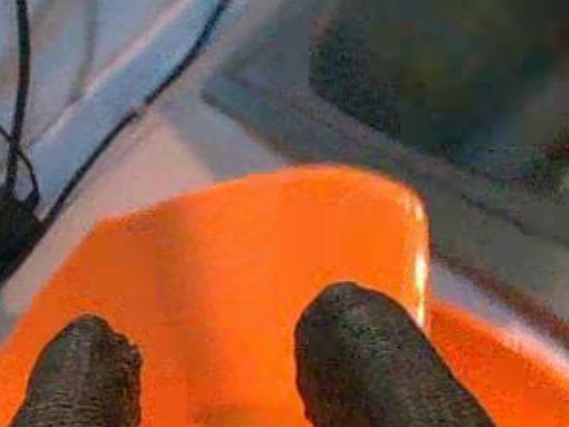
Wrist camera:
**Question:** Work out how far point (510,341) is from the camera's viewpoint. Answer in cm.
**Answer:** 19.0 cm

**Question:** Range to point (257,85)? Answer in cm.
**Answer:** 47.0 cm

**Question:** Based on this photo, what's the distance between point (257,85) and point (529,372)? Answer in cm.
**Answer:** 31.6 cm

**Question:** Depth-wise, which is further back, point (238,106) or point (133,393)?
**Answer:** point (238,106)

